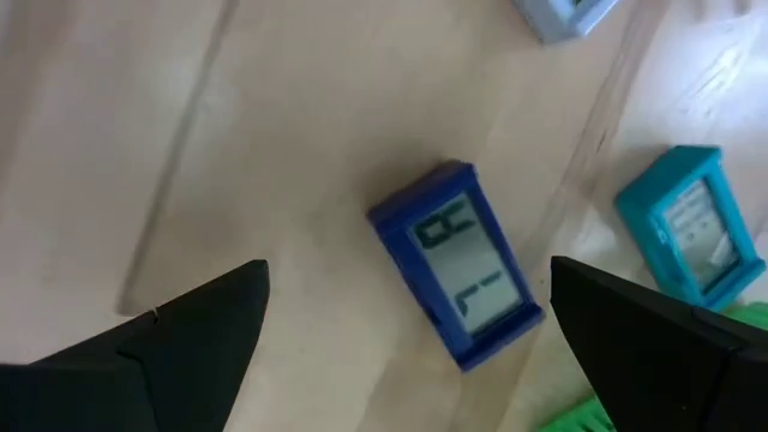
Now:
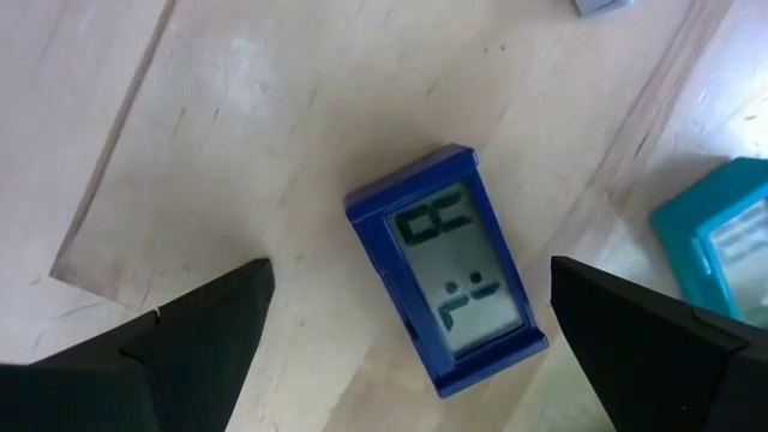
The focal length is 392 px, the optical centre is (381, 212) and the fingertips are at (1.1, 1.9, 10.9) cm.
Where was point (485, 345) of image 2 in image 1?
[495, 323]
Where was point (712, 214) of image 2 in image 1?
[662, 194]
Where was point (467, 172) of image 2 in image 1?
[469, 184]
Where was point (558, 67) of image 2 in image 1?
[531, 88]
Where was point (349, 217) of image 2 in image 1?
[378, 231]
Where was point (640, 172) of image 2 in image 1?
[602, 164]
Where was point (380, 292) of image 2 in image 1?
[403, 290]
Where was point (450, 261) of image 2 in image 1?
[461, 257]
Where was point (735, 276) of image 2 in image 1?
[684, 243]
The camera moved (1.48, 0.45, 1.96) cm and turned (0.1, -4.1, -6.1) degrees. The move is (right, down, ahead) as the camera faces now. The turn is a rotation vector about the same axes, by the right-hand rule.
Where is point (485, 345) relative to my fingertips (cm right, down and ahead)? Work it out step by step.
Same point in image 1: (495, 323)
Lens distortion: small
With the camera's turn undone = (495, 323) rotated by (-0.1, 4.1, 6.1) degrees = (513, 340)
Parallax in x = 513 − 485 = 28 px
Pixels from centre = 513 − 381 = 132 px
Depth = (focal length × move right − pixels from centre × move ahead) ÷ parallax = (392 × 1.48 − 132 × 1.96) ÷ 28 = (580.16 − 258.72) ÷ 28 = 321.44 ÷ 28 = 11.5 cm
Right of the camera = (x − centre x) × depth ÷ focal length = (485 − 381) × 11.5 ÷ 392 = 3.1 cm
Down from the camera = (y − centre y) × depth ÷ focal length = (345 − 212) × 11.5 ÷ 392 = 3.9 cm
From the fingertips = (right, down, depth) − fingertips = (3.1, 3.9, 11.5) − (1.1, 1.9, 10.9) = (2.0, 2.0, 0.6) cm
Would closing now pinch that exact spot? no
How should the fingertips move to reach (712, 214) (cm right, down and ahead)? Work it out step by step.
Same point in image 1: (662, 194)
Lens distortion: small
With the camera's turn undone = (662, 194) rotated by (-0.1, 4.1, 6.1) degrees = (707, 227)
Parallax in y = 227 − 214 = 13 px
Pixels from centre = 227 − 212 = 15 px
Depth = (focal length × move down − pixels from centre × move ahead) ÷ parallax = (392 × 0.45 − 15 × 1.96) ÷ 13 = (176.4 − 29.4) ÷ 13 = 147 ÷ 13 = 11.3 cm
Right of the camera ≈ 9.7 cm
Down from the camera ≈ 0.0 cm
From the fingertips = (right, down, depth) − fingertips = (9.7, 0.0, 11.3) − (1.1, 1.9, 10.9) = (8.6, -1.9, 0.4) cm
Would closing now pinch that exact spot? no
